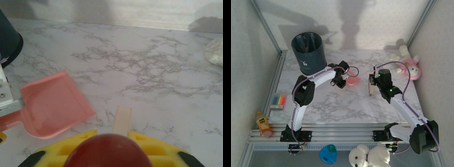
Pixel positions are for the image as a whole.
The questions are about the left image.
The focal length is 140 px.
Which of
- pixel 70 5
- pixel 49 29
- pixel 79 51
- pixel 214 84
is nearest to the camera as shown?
pixel 214 84

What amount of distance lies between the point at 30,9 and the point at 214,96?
64.7 centimetres

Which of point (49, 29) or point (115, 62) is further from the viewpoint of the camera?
point (49, 29)

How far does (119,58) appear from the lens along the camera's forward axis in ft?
1.320

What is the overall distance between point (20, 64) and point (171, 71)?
0.431 metres

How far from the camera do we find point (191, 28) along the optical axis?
45.5 cm

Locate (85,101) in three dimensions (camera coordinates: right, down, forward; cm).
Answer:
(-6.0, 4.0, 32.2)

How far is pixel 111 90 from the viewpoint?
13.43 inches

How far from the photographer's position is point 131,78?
36.1 cm

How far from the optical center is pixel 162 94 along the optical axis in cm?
33.1

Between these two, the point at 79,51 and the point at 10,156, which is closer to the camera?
the point at 10,156

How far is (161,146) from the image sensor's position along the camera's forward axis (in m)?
0.070

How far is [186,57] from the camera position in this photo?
0.397 m

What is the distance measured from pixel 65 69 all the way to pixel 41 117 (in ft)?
0.480

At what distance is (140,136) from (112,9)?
1.507 ft

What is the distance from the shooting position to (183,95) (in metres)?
0.327

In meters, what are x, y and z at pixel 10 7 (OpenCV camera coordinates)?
(-0.374, -0.288, 0.507)
